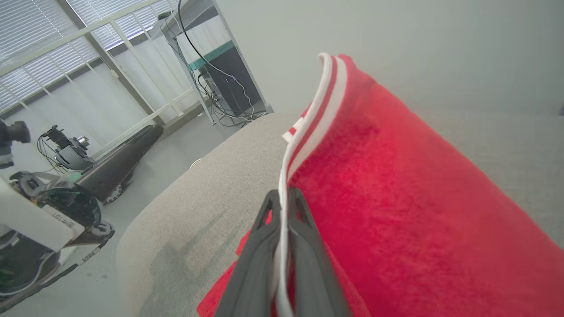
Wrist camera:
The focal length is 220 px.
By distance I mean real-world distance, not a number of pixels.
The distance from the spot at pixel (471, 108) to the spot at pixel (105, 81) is 2807mm.
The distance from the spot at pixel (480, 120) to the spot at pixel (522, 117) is 41mm.
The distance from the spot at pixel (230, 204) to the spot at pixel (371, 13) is 552mm.
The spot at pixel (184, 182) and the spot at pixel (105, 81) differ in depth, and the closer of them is the spot at pixel (184, 182).
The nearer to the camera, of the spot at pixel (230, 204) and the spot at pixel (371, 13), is the spot at pixel (230, 204).
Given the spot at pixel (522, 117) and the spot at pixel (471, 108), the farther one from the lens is the spot at pixel (471, 108).
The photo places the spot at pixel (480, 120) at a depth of 262mm.
